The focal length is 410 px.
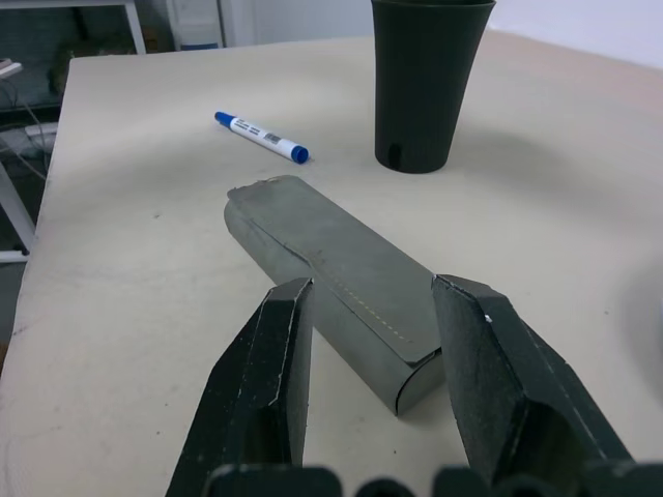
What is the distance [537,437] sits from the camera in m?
0.06

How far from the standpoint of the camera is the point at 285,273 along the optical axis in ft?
0.63

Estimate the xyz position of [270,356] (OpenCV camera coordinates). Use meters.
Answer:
(-0.009, 0.018, 0.067)

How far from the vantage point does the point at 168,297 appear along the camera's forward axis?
0.20 m

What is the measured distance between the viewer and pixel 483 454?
0.07 metres

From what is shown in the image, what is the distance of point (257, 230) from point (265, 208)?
1.7 centimetres

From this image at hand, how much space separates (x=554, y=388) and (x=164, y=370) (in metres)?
0.15

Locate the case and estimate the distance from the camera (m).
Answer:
(356, 294), 0.160 m

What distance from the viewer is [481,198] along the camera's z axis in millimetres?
282

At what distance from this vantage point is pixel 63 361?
0.17 meters

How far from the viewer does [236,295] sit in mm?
204

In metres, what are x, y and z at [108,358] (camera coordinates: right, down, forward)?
(-0.092, 0.046, 0.172)

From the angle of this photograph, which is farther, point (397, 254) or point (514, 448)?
point (397, 254)

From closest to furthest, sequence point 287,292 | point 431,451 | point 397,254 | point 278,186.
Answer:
1. point 287,292
2. point 431,451
3. point 397,254
4. point 278,186

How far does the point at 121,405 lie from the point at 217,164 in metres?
0.21

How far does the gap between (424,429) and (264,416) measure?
106 millimetres

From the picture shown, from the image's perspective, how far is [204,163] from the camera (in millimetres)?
319

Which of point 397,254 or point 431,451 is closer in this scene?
point 431,451
